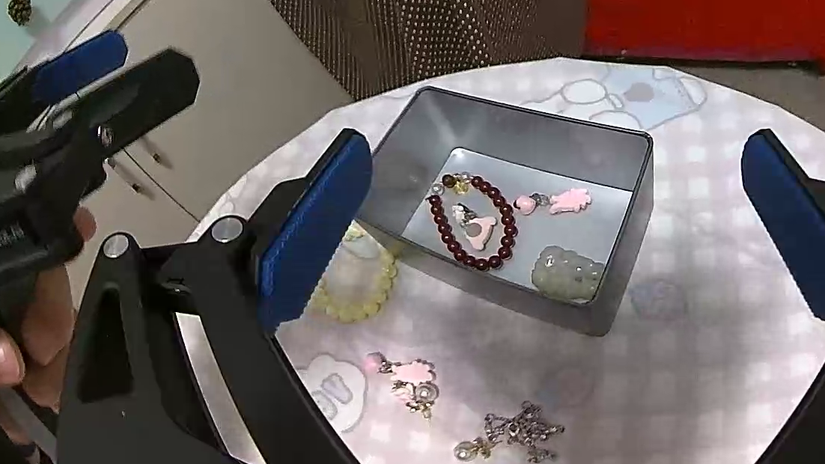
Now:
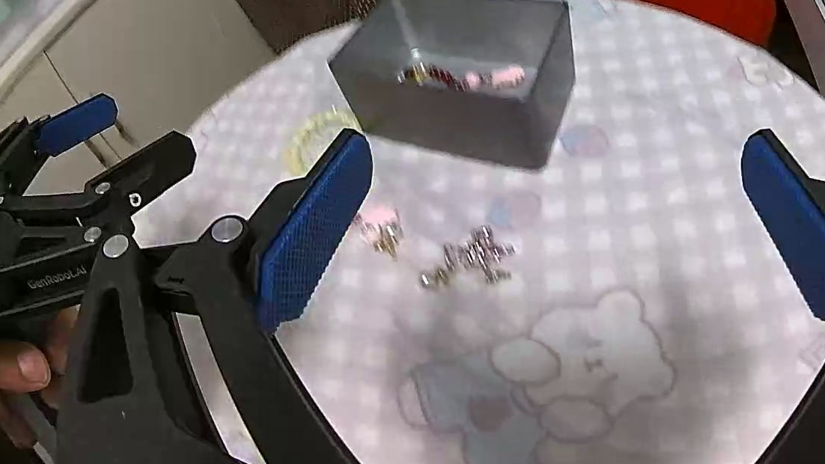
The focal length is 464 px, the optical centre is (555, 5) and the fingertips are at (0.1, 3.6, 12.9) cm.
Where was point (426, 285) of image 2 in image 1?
[463, 457]
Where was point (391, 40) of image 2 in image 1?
[429, 137]
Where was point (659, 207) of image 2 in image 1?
[735, 389]
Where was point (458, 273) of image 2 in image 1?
[499, 447]
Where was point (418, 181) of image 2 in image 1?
[457, 332]
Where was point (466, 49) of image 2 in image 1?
[519, 149]
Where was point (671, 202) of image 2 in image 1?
[749, 383]
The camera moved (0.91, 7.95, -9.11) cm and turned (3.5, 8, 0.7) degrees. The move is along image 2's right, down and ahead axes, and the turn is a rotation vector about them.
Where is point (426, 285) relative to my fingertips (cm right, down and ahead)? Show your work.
Same point in image 1: (463, 457)
Lens distortion: too large to triangulate
Depth ≈ 21.5 cm
Right of the camera ≈ -7.1 cm
Down from the camera ≈ 15.5 cm
Offset = (right, down, depth) - fingertips = (-7.1, 15.5, 21.5) - (0.1, 3.6, 12.9) = (-7.2, 11.9, 8.6) cm
Would the fingertips close on that exact spot? no
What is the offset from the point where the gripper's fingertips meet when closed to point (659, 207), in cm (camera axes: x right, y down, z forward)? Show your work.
Same point in image 1: (735, 389)
Lens distortion: too large to triangulate
Depth ≈ 24.5 cm
Right of the camera ≈ 6.0 cm
Down from the camera ≈ 11.7 cm
Offset = (right, down, depth) - fingertips = (6.0, 11.7, 24.5) - (0.1, 3.6, 12.9) = (5.9, 8.1, 11.6) cm
Would the fingertips close on that exact spot? no
